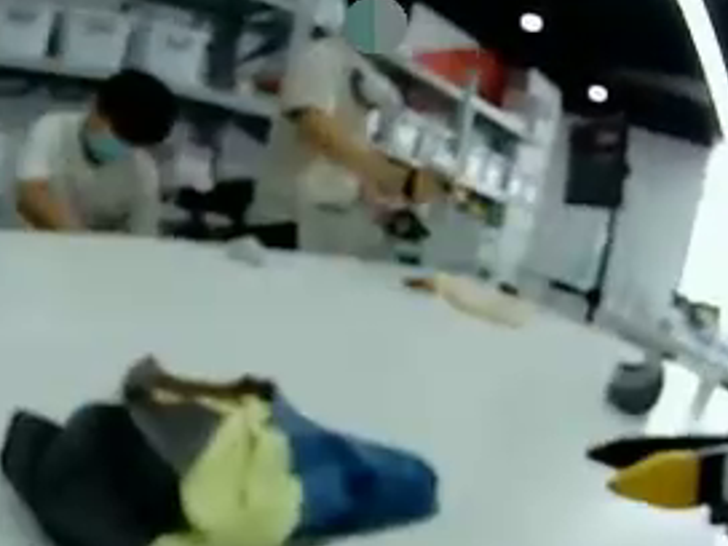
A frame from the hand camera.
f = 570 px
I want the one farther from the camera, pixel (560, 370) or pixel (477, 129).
Farther: pixel (477, 129)
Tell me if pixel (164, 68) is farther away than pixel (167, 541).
Yes.
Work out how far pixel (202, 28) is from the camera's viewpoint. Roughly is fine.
Pixel (202, 28) sits about 3.1 meters away.
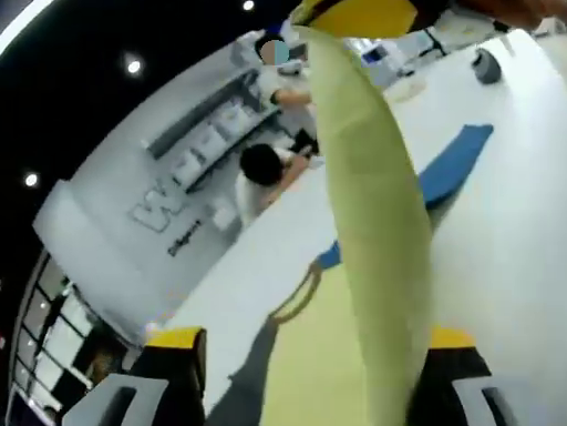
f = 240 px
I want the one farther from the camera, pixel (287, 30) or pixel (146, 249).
Farther: pixel (287, 30)
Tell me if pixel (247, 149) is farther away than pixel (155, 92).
No.
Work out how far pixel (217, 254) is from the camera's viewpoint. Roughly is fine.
Pixel (217, 254) sits about 2.7 meters away.
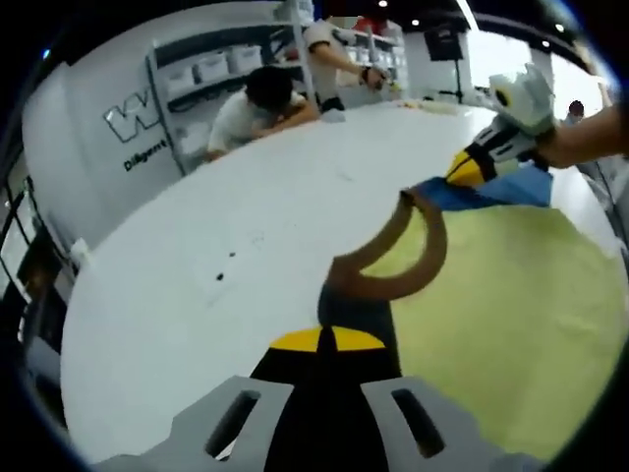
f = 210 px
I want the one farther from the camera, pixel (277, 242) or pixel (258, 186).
Farther: pixel (258, 186)
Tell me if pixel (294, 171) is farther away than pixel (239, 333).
Yes.
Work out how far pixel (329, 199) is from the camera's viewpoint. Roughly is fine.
Pixel (329, 199) sits about 0.3 meters away.
